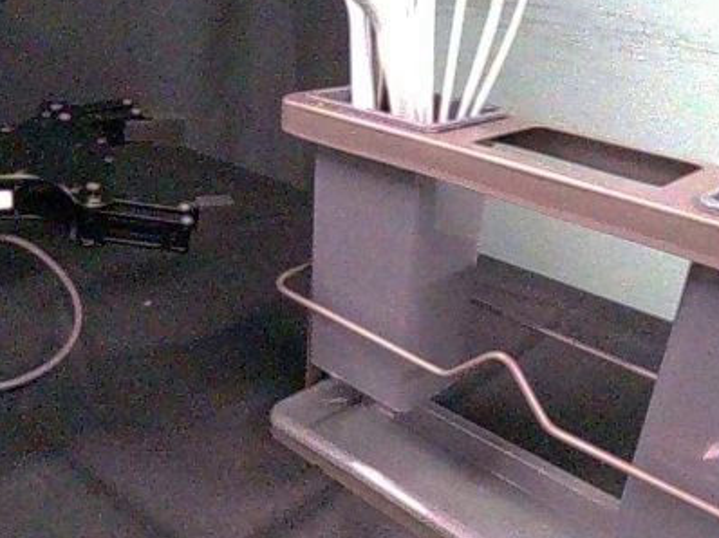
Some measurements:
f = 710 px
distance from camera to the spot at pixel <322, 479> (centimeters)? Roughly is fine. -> The depth is 32 cm.
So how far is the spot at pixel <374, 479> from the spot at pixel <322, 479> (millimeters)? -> Roughly 34 mm.
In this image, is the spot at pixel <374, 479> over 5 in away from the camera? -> Yep
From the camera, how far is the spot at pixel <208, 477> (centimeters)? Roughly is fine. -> That's 32 cm.
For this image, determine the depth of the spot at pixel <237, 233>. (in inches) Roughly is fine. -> Somewhere near 22 in.
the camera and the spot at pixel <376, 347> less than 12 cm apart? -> Nope
